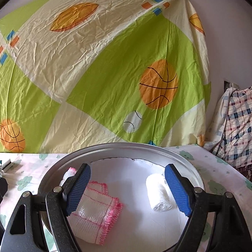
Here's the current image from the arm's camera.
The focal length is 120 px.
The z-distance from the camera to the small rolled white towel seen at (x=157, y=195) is 6.4in.
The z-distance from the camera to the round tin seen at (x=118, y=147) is 12.0in.
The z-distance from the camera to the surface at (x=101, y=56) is 11.3in.
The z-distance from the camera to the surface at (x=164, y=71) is 13.4in.
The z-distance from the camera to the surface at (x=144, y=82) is 13.5in.
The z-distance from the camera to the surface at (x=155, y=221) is 5.4in.
